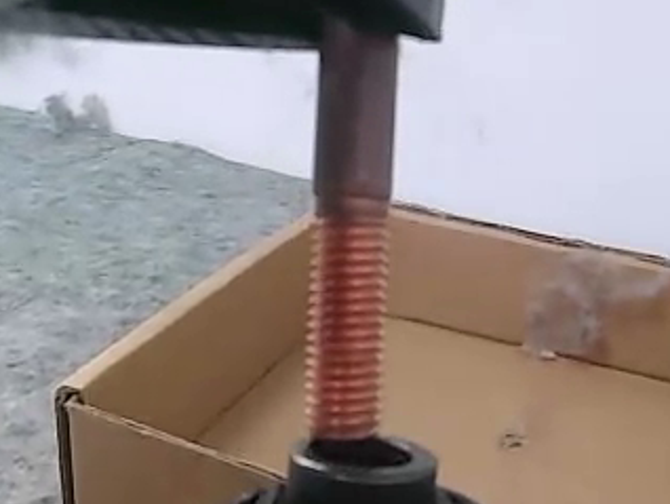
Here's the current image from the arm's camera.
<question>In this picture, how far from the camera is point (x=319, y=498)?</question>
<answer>Looks like 11.1 cm.</answer>
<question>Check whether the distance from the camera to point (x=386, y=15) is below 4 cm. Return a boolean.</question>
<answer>False</answer>
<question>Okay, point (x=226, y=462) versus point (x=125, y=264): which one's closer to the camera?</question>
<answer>point (x=226, y=462)</answer>
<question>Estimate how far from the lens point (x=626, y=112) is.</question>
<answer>Roughly 44.4 cm from the viewpoint.</answer>
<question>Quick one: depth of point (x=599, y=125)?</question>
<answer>Roughly 45.2 cm from the viewpoint.</answer>
